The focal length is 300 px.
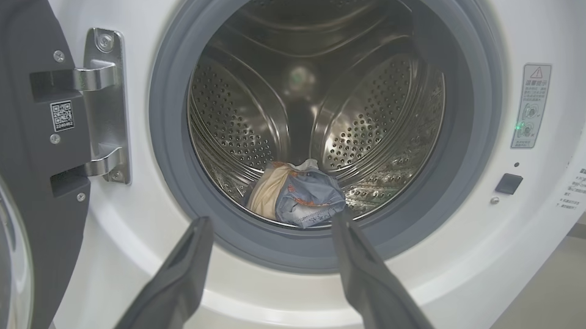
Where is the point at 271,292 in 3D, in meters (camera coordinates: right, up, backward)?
(-0.027, -0.161, -0.371)

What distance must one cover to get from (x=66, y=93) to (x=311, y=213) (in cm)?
31.0

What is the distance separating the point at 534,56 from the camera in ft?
0.832

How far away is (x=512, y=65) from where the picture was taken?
25.7cm

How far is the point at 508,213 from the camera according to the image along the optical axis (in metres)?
0.330

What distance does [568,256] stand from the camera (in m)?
1.052

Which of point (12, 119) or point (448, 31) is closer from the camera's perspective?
point (12, 119)

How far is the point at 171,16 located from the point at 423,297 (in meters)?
0.403

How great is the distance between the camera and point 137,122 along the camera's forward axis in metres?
0.256

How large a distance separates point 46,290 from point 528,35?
17.41 inches

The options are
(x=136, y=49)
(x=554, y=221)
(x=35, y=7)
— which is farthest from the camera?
(x=554, y=221)

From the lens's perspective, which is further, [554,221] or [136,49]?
[554,221]

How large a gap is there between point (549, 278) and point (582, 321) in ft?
0.511

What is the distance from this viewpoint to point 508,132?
0.287 metres

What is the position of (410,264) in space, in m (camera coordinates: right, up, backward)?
(0.141, -0.121, -0.362)

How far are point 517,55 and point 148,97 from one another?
12.24 inches

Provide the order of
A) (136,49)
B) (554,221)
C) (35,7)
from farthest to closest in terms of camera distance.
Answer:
(554,221)
(136,49)
(35,7)

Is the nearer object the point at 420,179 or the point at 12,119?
the point at 12,119

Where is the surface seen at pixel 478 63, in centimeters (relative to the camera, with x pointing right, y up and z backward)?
(15.3, 8.3, -25.1)

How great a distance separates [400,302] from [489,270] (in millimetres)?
359

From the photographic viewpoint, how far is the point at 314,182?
436 mm

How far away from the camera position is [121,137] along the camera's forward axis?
25.7 cm

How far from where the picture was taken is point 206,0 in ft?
0.708
